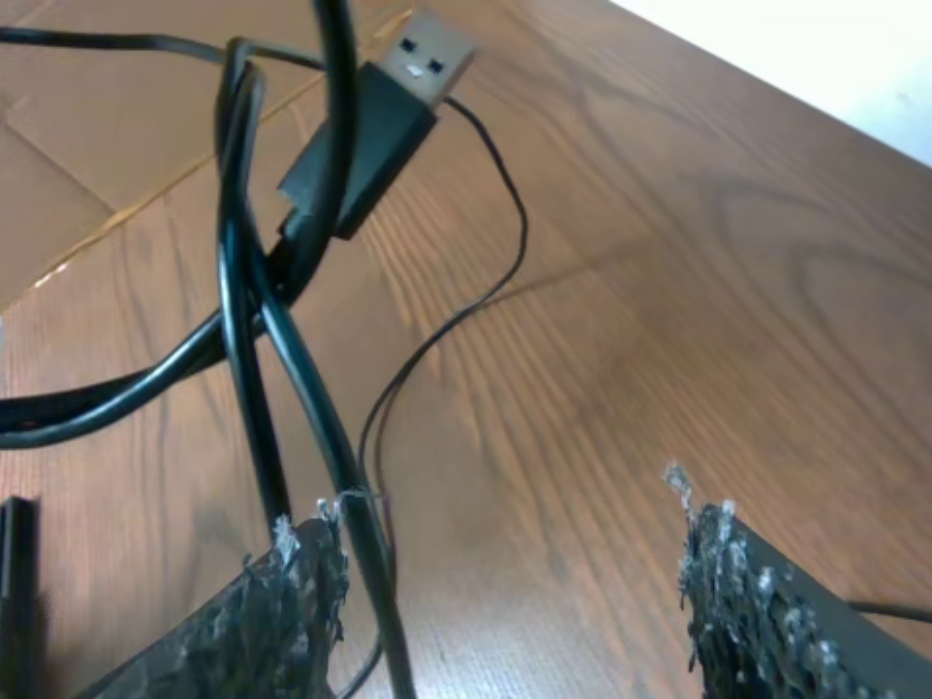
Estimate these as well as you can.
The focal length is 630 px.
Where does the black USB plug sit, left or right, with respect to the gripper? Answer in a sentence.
Horizontally, the black USB plug is offset from the gripper to the left.

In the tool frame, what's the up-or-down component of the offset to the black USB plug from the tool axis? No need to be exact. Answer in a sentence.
In the eye-in-hand camera, the up/down gap between the gripper's aim and the black USB plug is 67 millimeters up.

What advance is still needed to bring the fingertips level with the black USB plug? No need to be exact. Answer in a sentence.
Along the gripper's pointing direction, the black USB plug lies ahead of the fingertips by 41 millimeters.

